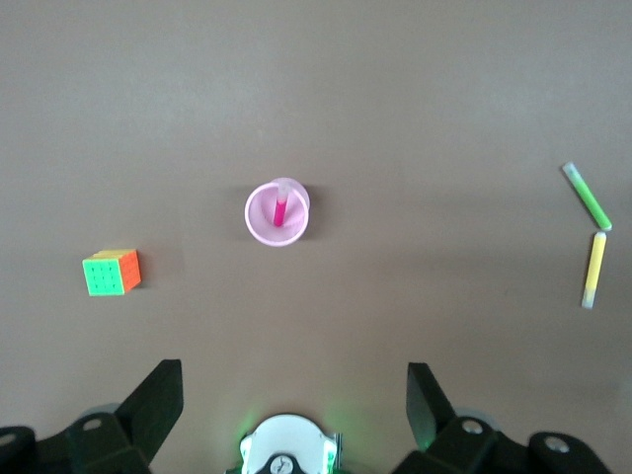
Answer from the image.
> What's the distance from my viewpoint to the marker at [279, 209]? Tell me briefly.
59.7 centimetres, roughly.
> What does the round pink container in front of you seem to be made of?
Plastic
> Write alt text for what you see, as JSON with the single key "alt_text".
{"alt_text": "A robot gripper's view of a plain grey-brown surface with a colourful puzzle cube, a pink cup holding a pink marker, and a green and a yellow marker lying on the right."}
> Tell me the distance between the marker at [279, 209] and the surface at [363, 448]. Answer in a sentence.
It's about 50.3 centimetres.
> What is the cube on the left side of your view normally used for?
Solving as a puzzle
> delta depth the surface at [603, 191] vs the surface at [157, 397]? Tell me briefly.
Around 48.0 centimetres deeper.
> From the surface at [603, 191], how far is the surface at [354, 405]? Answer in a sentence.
I get 56.5 centimetres.
